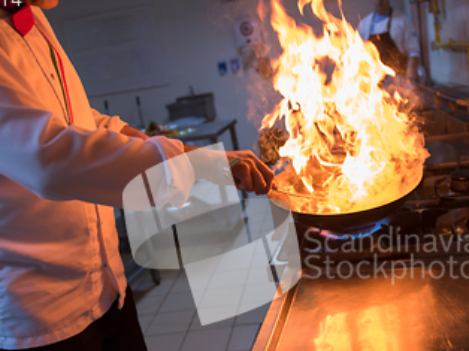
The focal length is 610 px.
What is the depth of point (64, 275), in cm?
108.3
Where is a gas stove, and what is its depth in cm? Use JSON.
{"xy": [465, 215], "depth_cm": 138.1}
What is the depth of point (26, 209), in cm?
101.7
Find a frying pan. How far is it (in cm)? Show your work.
Location: (350, 215)
Edge pixels: (272, 208), (420, 181)
Size in pixels = sqrt((420 - 272)^2 + (208 - 181)^2) = 150 px
True size ≈ 28.3 cm
Depth = focal length * true size / size in pixels = 610 * 28.3 / 150 = 115.1 cm
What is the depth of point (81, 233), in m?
1.102
